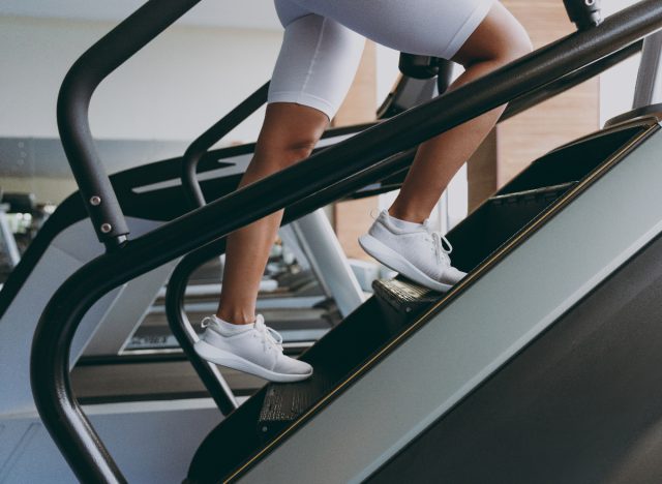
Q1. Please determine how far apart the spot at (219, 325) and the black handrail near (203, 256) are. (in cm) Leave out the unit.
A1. 45.7

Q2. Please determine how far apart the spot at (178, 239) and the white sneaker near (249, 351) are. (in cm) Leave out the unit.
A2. 40.1

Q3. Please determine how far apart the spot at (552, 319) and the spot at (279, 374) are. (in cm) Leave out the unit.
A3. 62.6

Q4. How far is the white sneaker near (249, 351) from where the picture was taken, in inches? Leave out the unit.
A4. 76.2

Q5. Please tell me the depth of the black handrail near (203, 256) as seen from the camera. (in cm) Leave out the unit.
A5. 235.5

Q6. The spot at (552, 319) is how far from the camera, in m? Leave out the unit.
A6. 1.677

